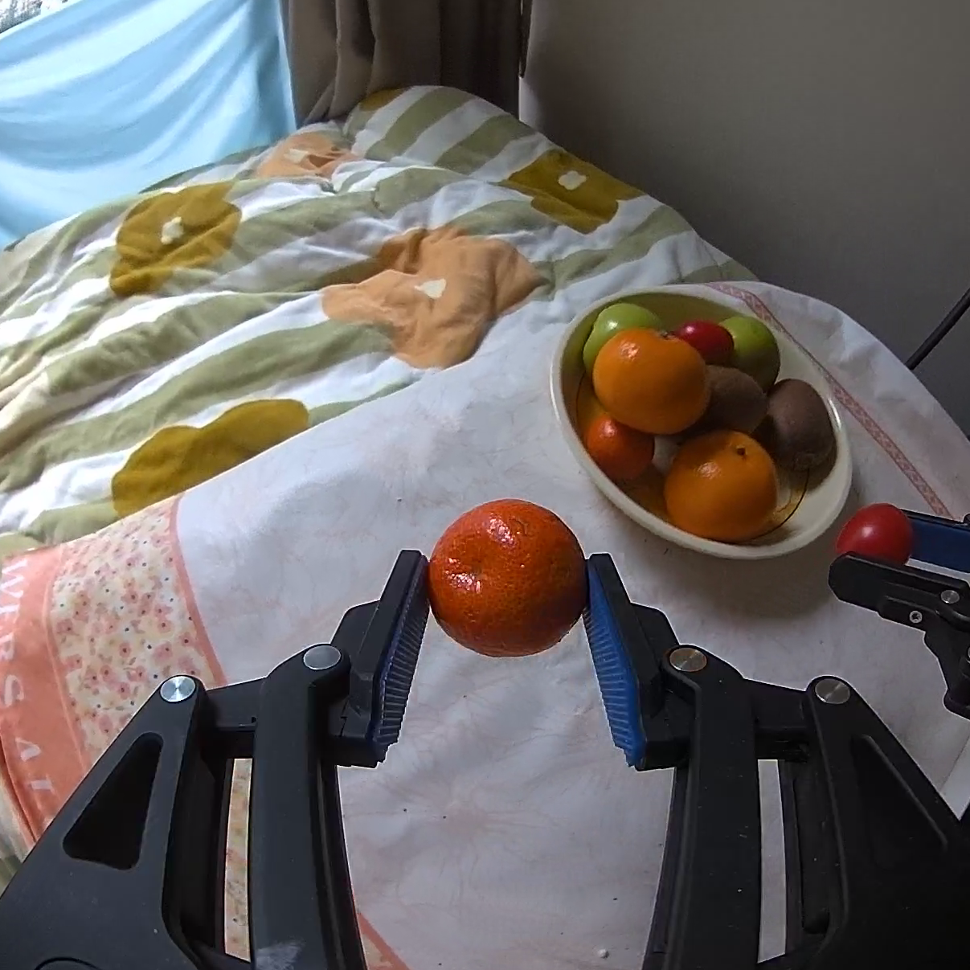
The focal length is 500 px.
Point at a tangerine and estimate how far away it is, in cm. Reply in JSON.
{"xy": [506, 570], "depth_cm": 10.2}
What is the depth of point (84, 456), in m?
0.45
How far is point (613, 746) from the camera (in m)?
0.19
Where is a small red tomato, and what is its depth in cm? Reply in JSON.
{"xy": [877, 530], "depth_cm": 13.6}
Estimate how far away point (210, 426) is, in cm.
47.3
